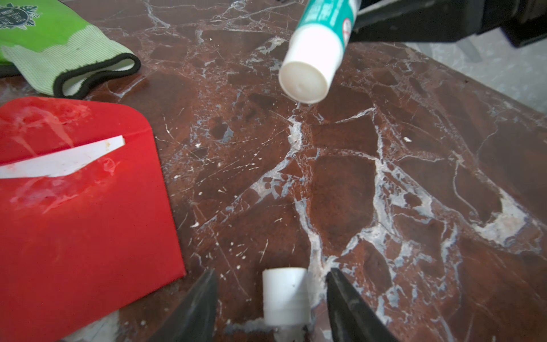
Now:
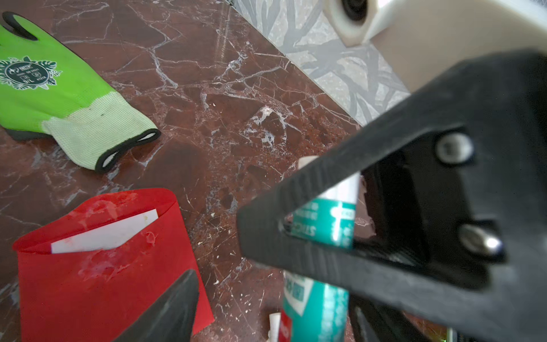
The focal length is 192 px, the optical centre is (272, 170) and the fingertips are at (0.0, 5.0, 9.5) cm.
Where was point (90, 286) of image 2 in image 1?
[22, 217]
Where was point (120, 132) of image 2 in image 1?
[92, 61]
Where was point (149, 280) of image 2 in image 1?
[99, 214]
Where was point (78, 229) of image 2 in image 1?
[25, 155]
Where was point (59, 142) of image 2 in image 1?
[19, 67]
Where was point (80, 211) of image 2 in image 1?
[7, 119]
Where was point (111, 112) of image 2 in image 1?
[87, 45]
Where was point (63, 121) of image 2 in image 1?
[31, 52]
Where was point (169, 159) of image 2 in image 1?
[150, 90]
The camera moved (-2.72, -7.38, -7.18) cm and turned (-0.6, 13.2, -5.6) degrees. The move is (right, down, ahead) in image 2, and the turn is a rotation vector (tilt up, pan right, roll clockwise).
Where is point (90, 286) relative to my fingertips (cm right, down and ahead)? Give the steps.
Same point in image 1: (22, 217)
Lens distortion: small
Corrected for the turn = (22, 217) rotated by (0.6, -13.2, 5.6) degrees = (-158, 198)
Shift in x = -158 − 90 = -248 px
Pixels from centre = -158 − 272 = -430 px
Depth = (focal length × move right − pixels from centre × move ahead) / shift = (192 × (-2.72) − (-430) × (-7.18)) / (-248) = (-522.24 − 3087.4) / (-248) = -3609.64 / (-248) = 14.6 cm
Right of the camera ≈ -13.9 cm
Down from the camera ≈ 8.3 cm
From the fingertips = (right, down, depth) − fingertips = (-13.9, 8.3, 14.6) − (0.0, 5.0, 9.5) = (-13.9, 3.3, 5.1) cm
Between the fingers? no
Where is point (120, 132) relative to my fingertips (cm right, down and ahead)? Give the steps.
Same point in image 1: (92, 61)
Lens distortion: small
Corrected for the turn = (92, 61) rotated by (0.6, -13.2, 5.6) degrees = (-1, -1)
Shift in y = -1 − 132 = -133 px
Pixels from centre = -1 − 170 = -171 px
Depth = (focal length × move down − pixels from centre × move ahead) / shift = (192 × (-7.38) − (-171) × (-7.18)) / (-133) = (-1416.96 − 1227.78) / (-133) = -2644.74 / (-133) = 19.9 cm
Right of the camera ≈ -15.8 cm
Down from the camera ≈ -3.7 cm
From the fingertips = (right, down, depth) − fingertips = (-15.8, -3.7, 19.9) − (0.0, 5.0, 9.5) = (-15.8, -8.7, 10.4) cm
Between the fingers? no
